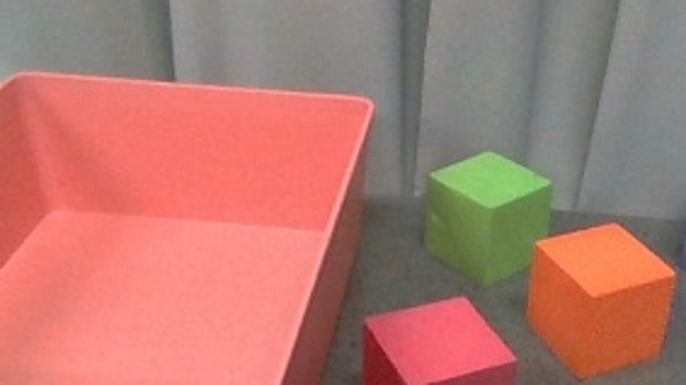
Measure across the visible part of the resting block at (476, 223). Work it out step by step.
Real span ≈ 8.3 cm
Endpoints: (454, 267), (511, 160)
Span in pixels = √((511 - 454)² + (267 - 160)²) = 121 px
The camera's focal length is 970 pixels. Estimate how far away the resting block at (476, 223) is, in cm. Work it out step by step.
Depth = focal length · real span / span in pixels = 970 · 8.3 / 121 = 66.5 cm
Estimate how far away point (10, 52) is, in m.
0.71
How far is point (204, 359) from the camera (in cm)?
56.5
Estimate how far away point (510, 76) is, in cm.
69.0
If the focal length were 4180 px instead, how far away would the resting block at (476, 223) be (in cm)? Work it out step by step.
Depth = focal length · real span / span in pixels = 4180 · 8.3 / 121 = 286.7 cm
